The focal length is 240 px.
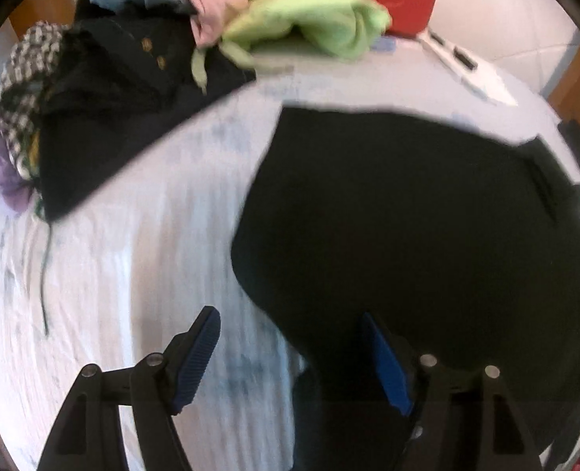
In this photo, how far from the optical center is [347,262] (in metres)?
0.13

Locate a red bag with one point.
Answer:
(385, 0)

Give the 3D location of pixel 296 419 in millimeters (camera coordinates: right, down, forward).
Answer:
(4, 95, 99)

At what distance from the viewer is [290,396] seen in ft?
0.35

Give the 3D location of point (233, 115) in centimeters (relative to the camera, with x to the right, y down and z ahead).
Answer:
(-4.6, -10.0, 18.1)

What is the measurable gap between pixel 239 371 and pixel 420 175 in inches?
6.66

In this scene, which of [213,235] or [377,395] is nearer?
[377,395]

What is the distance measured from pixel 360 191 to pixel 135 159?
0.579ft

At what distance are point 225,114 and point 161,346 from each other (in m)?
0.18

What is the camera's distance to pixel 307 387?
105mm

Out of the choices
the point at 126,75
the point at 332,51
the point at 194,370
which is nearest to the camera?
the point at 194,370

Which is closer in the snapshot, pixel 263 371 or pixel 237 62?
pixel 263 371

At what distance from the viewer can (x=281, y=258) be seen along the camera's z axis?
0.13 m

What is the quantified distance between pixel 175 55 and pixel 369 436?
30.3cm

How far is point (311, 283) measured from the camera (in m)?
0.12

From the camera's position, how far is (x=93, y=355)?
0.358 ft

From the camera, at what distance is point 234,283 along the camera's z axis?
0.13 m

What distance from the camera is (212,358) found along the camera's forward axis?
115 millimetres
